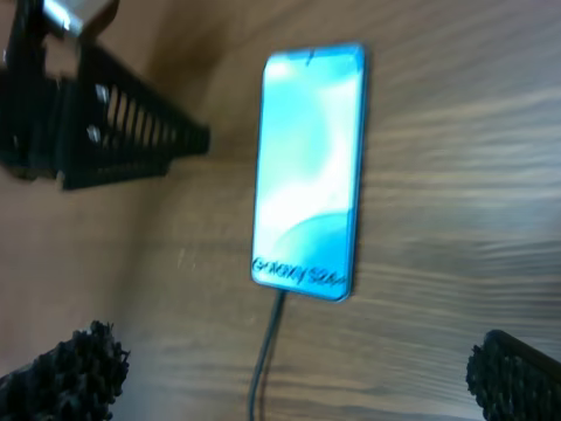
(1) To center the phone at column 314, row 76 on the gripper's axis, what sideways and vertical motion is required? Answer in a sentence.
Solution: The sideways and vertical offset from the gripper's axis to the phone at column 314, row 76 is 0.2 inches to the right and 1.9 inches up.
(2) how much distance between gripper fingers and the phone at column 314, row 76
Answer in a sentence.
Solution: The distance from the fingertips to the phone at column 314, row 76 is 7.5 inches.
